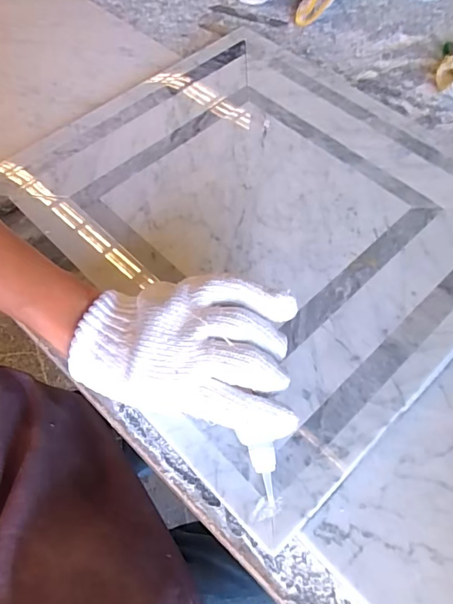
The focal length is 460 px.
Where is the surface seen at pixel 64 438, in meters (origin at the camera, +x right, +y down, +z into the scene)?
(-0.169, 0.141, 0.447)

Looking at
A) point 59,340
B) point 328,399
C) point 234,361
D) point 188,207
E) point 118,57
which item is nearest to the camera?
point 234,361

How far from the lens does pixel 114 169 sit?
42.8 centimetres

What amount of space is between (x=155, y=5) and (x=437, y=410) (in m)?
0.594

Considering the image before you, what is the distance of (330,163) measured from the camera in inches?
17.85

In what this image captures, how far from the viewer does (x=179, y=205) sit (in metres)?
0.413

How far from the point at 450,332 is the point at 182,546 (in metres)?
0.299

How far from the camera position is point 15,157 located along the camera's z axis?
430mm

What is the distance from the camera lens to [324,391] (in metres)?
0.336

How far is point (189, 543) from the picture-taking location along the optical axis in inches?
16.79

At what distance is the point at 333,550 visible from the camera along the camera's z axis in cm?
29.6

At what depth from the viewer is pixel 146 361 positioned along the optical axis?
26.1cm

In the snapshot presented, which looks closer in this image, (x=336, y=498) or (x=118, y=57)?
(x=336, y=498)

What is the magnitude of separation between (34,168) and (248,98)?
0.760ft

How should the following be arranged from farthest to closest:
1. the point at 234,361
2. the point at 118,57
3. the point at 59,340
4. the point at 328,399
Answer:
the point at 118,57
the point at 328,399
the point at 59,340
the point at 234,361

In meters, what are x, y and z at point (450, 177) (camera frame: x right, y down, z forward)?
(0.200, -0.113, 0.455)

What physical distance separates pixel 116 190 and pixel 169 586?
34.8 cm

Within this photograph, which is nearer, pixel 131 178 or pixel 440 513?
pixel 440 513

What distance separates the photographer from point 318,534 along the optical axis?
0.300 m

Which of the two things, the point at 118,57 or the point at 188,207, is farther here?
the point at 118,57

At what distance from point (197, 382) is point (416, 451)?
174 mm

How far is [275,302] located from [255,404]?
6.2 centimetres

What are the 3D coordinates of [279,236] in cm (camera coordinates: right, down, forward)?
(4.1, -5.6, 40.5)
